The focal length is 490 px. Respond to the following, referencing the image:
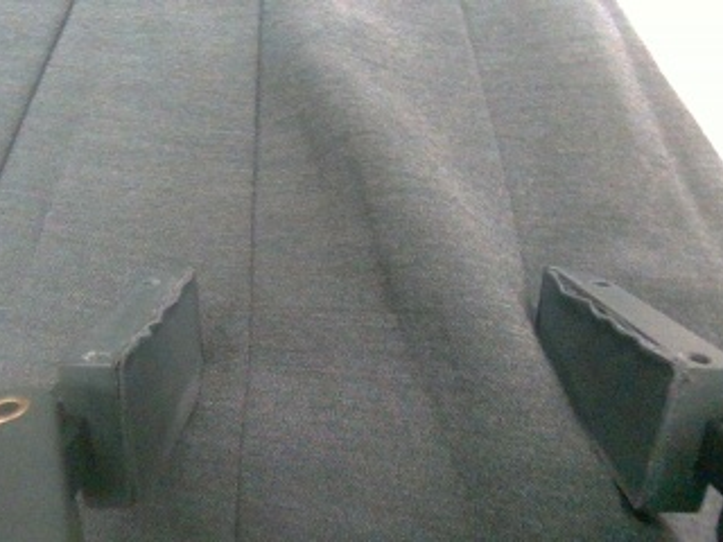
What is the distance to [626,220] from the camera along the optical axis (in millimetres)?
121

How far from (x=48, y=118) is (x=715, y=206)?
189mm

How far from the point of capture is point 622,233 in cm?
11.9

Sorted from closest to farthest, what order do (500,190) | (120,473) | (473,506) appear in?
(120,473) → (473,506) → (500,190)

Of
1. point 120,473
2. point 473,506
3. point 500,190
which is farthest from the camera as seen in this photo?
point 500,190

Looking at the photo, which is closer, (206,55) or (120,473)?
(120,473)

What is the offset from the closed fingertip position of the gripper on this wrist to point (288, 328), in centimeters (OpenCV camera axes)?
(-1.6, 0.6, -0.8)

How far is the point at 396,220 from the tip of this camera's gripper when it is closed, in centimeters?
2.0

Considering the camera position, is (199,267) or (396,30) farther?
(396,30)

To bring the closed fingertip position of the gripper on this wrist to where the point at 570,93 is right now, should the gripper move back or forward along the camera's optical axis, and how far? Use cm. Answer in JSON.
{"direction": "forward", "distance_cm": 3.9}

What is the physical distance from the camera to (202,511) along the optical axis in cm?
8.6

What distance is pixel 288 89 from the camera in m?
0.154

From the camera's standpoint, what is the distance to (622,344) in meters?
0.078

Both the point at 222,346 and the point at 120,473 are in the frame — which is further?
the point at 222,346

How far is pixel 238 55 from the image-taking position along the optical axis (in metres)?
0.167

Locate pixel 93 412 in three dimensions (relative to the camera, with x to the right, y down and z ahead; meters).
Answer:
(-0.035, 0.019, 0.062)

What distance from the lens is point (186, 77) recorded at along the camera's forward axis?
161 millimetres

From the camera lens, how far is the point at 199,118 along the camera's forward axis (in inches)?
5.99

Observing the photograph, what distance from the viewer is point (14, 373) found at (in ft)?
0.318

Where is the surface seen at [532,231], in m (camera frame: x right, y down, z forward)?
(0.041, -0.010, 0.122)

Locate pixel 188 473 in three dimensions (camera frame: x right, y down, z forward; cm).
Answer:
(-3.2, 3.7, 8.8)

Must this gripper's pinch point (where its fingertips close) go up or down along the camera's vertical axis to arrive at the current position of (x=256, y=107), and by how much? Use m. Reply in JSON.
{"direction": "up", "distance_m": 0.059}

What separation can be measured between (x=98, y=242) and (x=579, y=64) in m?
0.151

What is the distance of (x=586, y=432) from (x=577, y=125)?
0.299ft

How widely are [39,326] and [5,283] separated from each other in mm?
17
